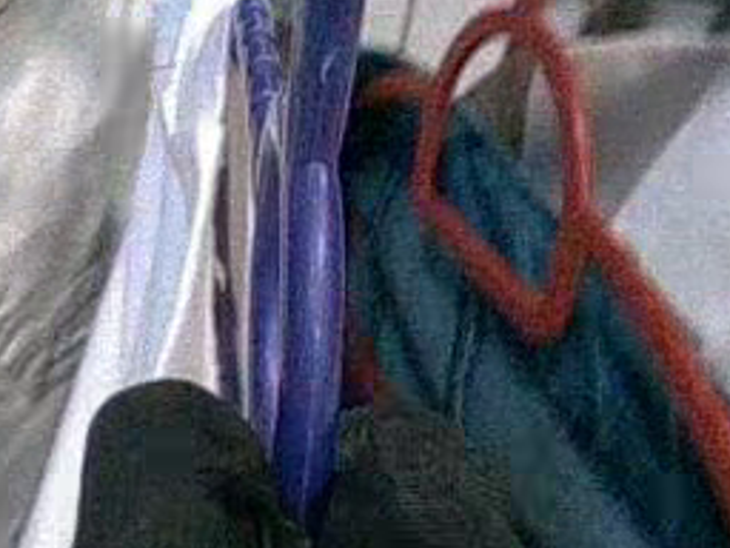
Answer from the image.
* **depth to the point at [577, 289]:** 26cm
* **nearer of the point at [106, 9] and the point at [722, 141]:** the point at [722, 141]
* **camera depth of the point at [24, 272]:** 35cm
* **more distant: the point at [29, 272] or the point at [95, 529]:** the point at [29, 272]
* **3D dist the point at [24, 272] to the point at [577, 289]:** 18cm
